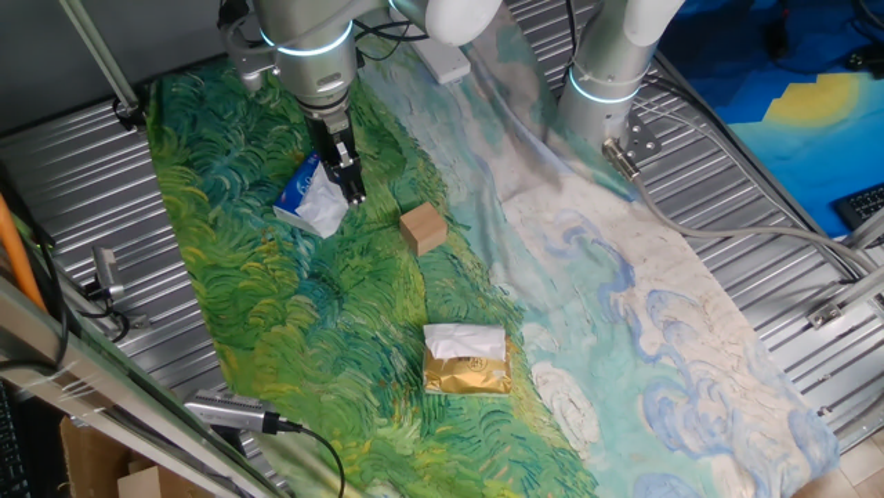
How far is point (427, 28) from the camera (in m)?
0.638
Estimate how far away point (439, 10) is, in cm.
61.4
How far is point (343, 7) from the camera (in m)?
0.667
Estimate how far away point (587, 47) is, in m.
1.019
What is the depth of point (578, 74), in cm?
107.3
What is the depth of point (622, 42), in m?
0.964
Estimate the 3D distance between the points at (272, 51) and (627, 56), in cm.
55.9
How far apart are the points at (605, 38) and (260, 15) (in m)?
0.552
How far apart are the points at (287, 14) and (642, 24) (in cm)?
53.6
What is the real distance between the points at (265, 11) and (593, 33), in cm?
55.5
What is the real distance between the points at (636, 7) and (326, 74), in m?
0.457
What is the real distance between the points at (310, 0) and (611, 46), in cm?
53.3
